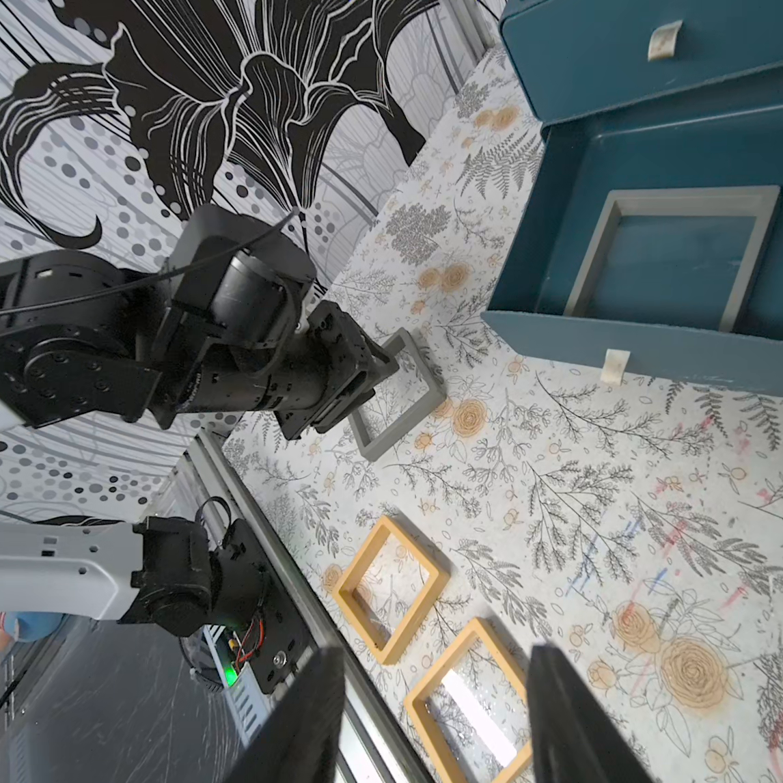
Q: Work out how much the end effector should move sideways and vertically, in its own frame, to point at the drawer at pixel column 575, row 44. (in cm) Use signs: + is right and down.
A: (8.3, -14.9)
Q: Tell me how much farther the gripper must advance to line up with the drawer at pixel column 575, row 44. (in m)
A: 0.282
